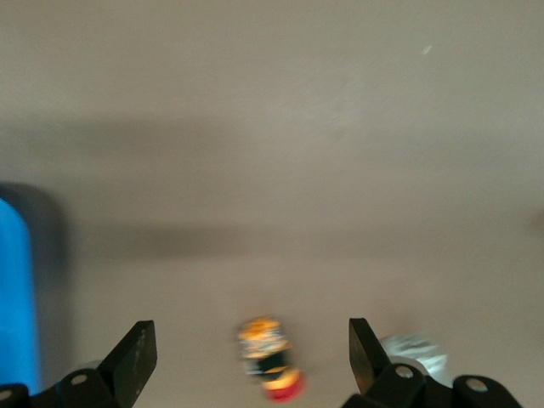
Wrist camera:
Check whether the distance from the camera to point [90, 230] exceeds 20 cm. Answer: yes
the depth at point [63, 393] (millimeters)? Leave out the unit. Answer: 97
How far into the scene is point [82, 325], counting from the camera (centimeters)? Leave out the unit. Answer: 30.4
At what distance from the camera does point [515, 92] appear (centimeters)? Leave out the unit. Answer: 31.3
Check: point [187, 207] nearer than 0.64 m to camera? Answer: yes
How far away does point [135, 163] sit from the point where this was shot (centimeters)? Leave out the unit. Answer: 27.7
